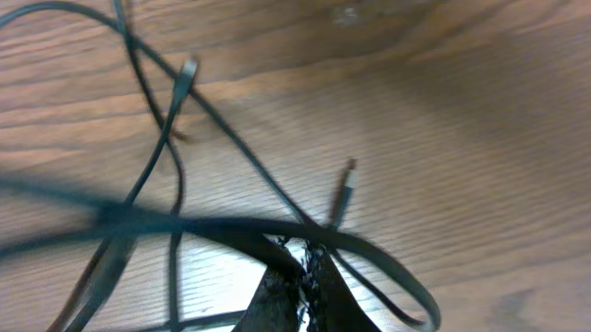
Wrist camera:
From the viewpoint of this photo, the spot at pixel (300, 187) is 23 cm away.
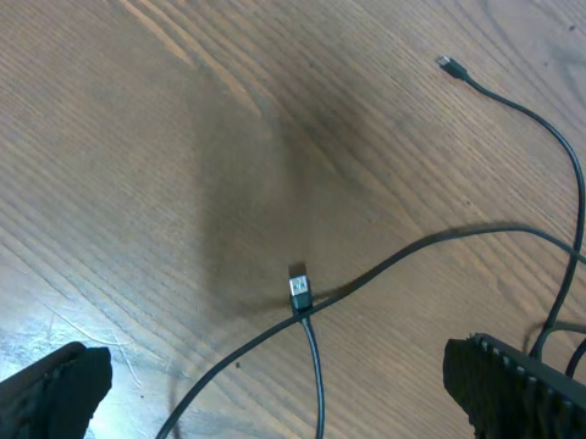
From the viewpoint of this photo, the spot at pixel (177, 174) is 27 cm away.
